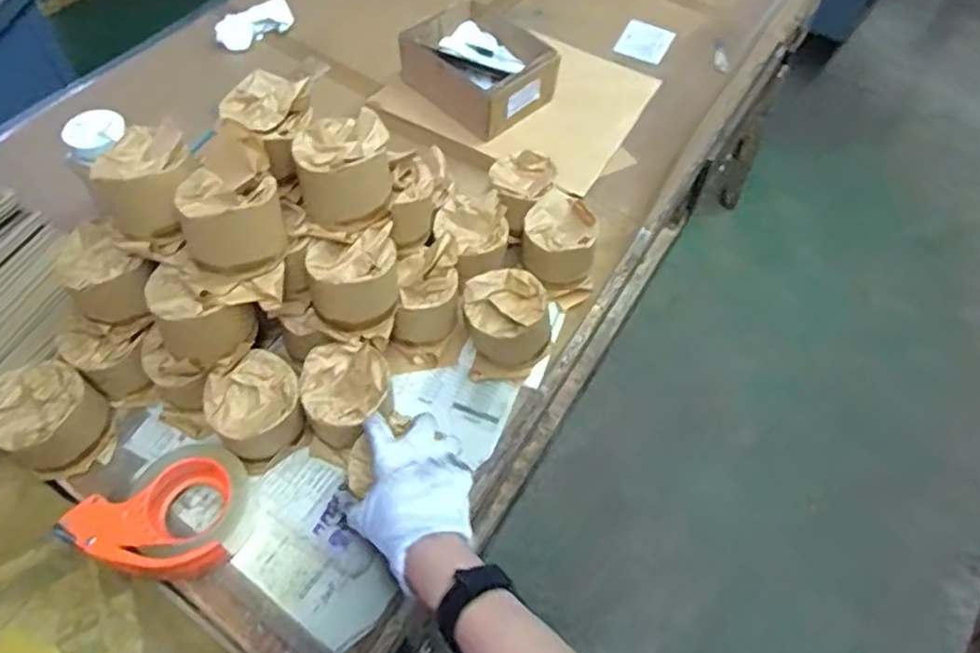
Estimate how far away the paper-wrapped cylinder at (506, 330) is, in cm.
78.8
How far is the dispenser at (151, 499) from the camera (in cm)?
67.0
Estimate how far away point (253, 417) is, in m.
0.67
